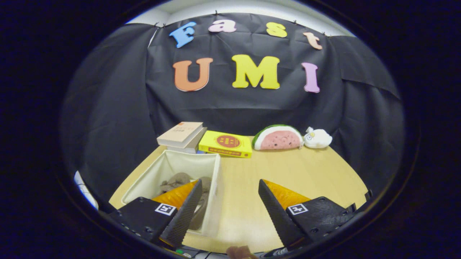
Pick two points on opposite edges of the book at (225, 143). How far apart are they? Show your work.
Physical size ≈ 26.6 cm
Endpoints: (200, 140), (251, 147)
Apparent size = √((251 - 200)² + (147 - 140)²) = 51 px
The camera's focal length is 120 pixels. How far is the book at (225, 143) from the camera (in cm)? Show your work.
Depth = focal length · physical size / apparent size = 120 · 26.6 / 51 = 62.6 cm
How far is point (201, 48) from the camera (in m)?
0.70
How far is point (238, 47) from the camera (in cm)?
67.8
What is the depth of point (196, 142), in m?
0.57
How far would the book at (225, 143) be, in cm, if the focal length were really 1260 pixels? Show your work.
Depth = focal length · physical size / apparent size = 1260 · 26.6 / 51 = 657.2 cm
